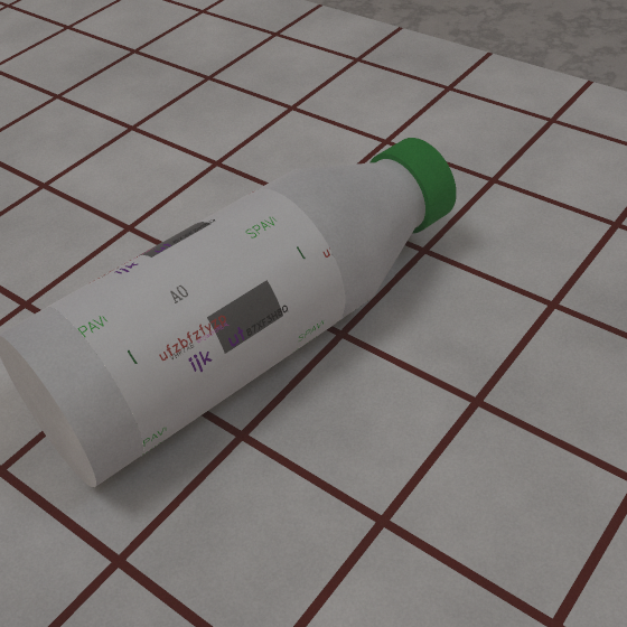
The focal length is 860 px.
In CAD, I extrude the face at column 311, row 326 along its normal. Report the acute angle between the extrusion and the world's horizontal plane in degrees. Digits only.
9

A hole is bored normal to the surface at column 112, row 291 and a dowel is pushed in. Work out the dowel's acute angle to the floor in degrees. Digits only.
85

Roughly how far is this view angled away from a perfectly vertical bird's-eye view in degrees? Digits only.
45

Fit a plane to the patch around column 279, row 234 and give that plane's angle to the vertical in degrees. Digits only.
66

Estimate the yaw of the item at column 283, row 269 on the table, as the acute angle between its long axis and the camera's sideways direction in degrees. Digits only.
41

